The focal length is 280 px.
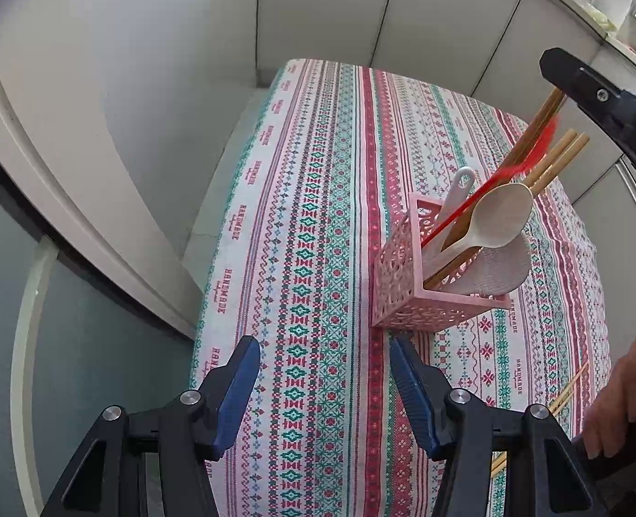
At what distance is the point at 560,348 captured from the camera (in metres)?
0.257

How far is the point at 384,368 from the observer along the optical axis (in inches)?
9.12

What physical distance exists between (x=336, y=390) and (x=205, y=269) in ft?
1.542

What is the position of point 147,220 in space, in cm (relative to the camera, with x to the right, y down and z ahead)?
(-15.7, -3.6, 22.5)

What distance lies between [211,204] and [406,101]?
1.670 ft

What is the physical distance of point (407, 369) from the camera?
3.57 inches

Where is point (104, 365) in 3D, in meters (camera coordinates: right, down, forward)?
(-0.183, 0.088, 0.177)

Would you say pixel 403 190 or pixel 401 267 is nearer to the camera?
pixel 401 267

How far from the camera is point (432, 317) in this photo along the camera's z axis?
8.07 inches

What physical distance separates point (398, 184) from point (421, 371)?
29.1 centimetres

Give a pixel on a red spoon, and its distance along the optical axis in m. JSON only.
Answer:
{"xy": [536, 149], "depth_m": 0.126}

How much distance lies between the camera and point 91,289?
0.531 ft

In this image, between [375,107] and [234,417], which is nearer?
[234,417]

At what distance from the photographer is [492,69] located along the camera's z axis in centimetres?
70.7

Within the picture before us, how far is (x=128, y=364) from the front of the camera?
220 millimetres

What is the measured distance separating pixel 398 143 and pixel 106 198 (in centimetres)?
36.3

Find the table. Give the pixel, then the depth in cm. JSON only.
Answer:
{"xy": [317, 235], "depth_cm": 28.1}

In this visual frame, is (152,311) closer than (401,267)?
No

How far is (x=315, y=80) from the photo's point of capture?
1.408 feet

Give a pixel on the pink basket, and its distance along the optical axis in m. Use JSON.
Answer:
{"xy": [398, 281], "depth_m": 0.192}
